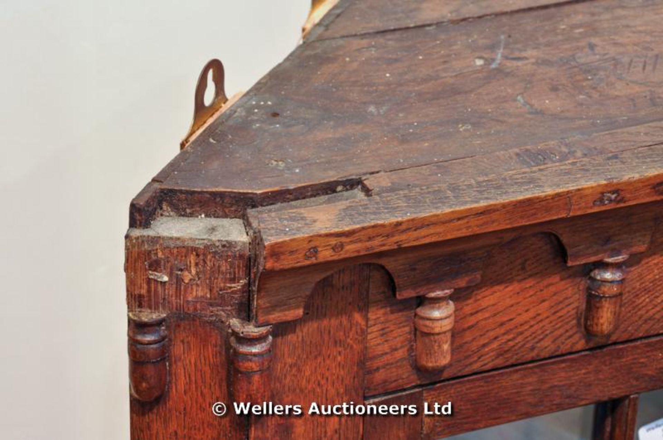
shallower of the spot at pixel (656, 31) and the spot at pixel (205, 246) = The spot at pixel (205, 246)
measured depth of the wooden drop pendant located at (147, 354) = 1080 millimeters
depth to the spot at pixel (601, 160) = 1107 millimeters
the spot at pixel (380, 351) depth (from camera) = 1129 millimeters
